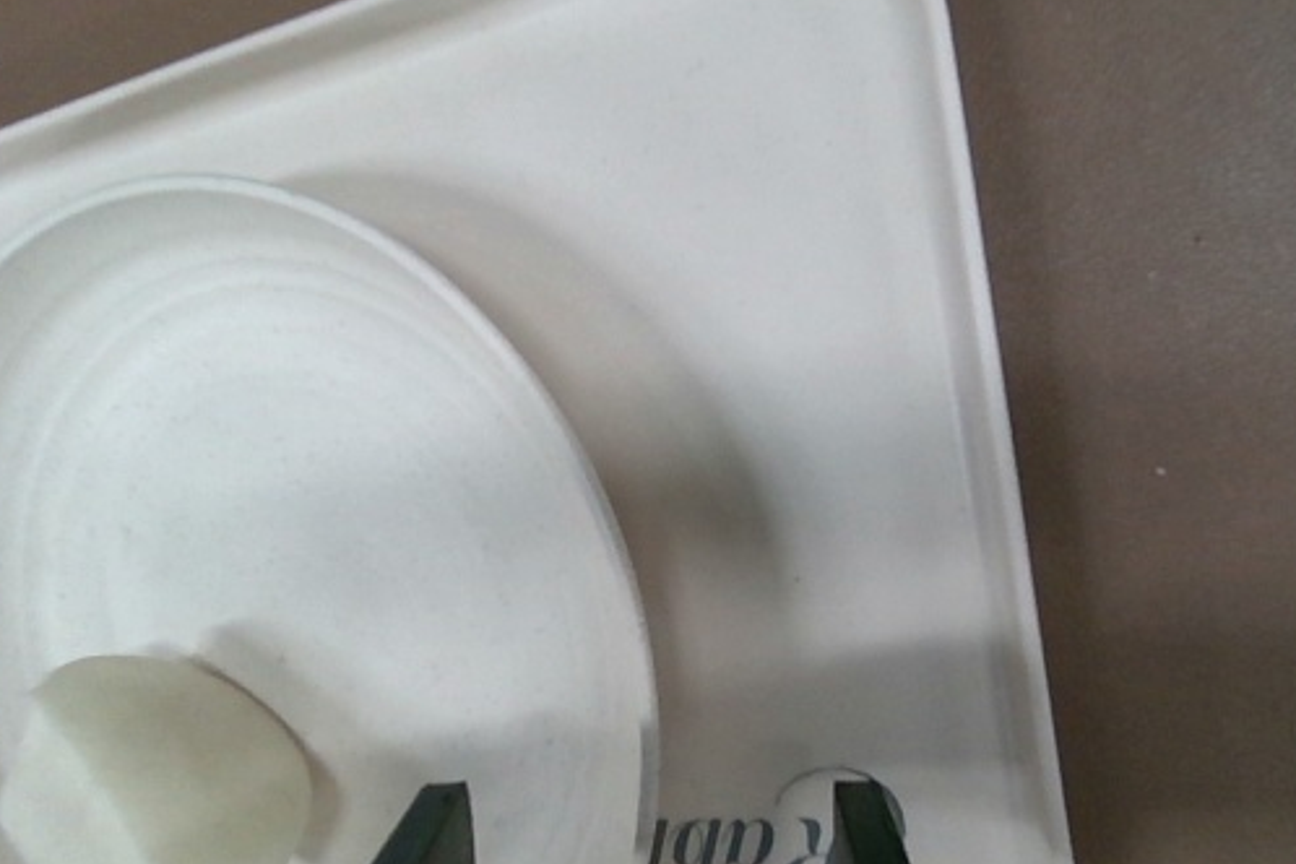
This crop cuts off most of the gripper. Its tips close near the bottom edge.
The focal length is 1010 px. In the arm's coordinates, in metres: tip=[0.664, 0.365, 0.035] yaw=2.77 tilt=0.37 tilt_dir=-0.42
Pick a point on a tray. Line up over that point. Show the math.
Tray: at (763, 222)
Going straight down, the gripper lands at: (726, 749)
Gap right in the picture: about 0.009 m
Gap up in the picture: about 0.101 m
Picture right, in the arm's axes = (cos(yaw), sin(yaw)) = (cos(2.77), sin(2.77)) = (-0.932, 0.363)
Picture up, in the arm's axes = (-sin(yaw), cos(yaw)) = (-0.363, -0.932)
Move = gap right * picture right + gap up * picture up = 0.009 * (-0.932, 0.363) + 0.101 * (-0.363, -0.932) = (-0.045, -0.091) m
Target = tip + move = (0.664, 0.365) + (-0.045, -0.091) = (0.619, 0.274) m
Length of the move = sqrt((-0.045)^2 + (-0.091)^2) = 0.102 m
Lined up before moving (within 0.02 m)? 0.102 >= 0.02, so no
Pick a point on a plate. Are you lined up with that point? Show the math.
Plate: at (271, 456)
Going straight down, the gripper lands at: (726, 749)
Gap right in the picture: about -0.107 m
Gap up in the picture: about 0.056 m
Picture right, in the arm's axes = (cos(yaw), sin(yaw)) = (cos(2.77), sin(2.77)) = (-0.932, 0.363)
Picture up, in the arm's axes = (-sin(yaw), cos(yaw)) = (-0.363, -0.932)
Move = gap right * picture right + gap up * picture up = -0.107 * (-0.932, 0.363) + 0.056 * (-0.363, -0.932) = (0.079, -0.091) m
Target = tip + move = (0.664, 0.365) + (0.079, -0.091) = (0.743, 0.274) m
Length of the move = sqrt(0.079^2 + (-0.091)^2) = 0.121 m
Lined up (within 0.02 m)? 0.121 >= 0.02, so no
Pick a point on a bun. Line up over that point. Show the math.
Bun: at (152, 787)
Going straight down, the gripper lands at: (726, 749)
Gap right in the picture: about -0.103 m
Gap up in the picture: about -0.005 m
Picture right, in the arm's axes = (cos(yaw), sin(yaw)) = (cos(2.77), sin(2.77)) = (-0.932, 0.363)
Picture up, in the arm's axes = (-sin(yaw), cos(yaw)) = (-0.363, -0.932)
Move = gap right * picture right + gap up * picture up = -0.103 * (-0.932, 0.363) + (-0.005) * (-0.363, -0.932) = (0.098, -0.033) m
Target = tip + move = (0.664, 0.365) + (0.098, -0.033) = (0.762, 0.332) m
Length of the move = sqrt(0.098^2 + (-0.033)^2) = 0.103 m
Lined up before moving (within 0.02 m)? 0.103 >= 0.02, so no
